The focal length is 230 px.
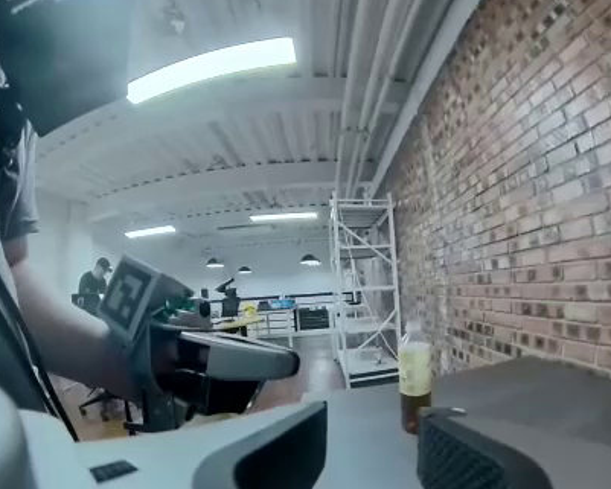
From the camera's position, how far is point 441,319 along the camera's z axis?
3.950ft

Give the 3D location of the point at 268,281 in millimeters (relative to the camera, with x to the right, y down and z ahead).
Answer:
(-779, 748, 4884)

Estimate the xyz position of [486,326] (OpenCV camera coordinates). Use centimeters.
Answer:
(79.5, 34.6, 75.7)

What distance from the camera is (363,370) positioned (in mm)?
1939

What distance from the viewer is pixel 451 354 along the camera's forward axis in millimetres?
1040

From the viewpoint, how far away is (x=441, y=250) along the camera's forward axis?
4.067 feet

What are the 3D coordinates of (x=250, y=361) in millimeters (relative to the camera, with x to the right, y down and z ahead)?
(-49, 94, 177)

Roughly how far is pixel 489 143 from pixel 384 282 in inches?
79.88

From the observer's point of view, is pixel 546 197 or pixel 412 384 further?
pixel 546 197

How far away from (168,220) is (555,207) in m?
6.001

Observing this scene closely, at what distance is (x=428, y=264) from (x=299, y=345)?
3330 millimetres

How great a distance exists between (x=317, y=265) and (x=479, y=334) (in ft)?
13.538

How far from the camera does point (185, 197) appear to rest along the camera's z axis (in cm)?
369.3

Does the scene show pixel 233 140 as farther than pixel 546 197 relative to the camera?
Yes

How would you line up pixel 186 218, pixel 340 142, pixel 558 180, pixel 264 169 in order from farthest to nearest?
1. pixel 186 218
2. pixel 264 169
3. pixel 340 142
4. pixel 558 180

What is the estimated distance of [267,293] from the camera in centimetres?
485.1

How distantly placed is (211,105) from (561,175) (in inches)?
100.65

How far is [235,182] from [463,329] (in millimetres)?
3559

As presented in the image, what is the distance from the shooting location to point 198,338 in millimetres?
182

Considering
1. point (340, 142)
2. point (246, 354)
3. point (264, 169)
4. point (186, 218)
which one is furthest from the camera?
point (186, 218)

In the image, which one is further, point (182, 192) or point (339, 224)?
point (182, 192)

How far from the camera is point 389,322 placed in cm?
204.4

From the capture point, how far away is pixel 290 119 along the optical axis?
2.620 meters
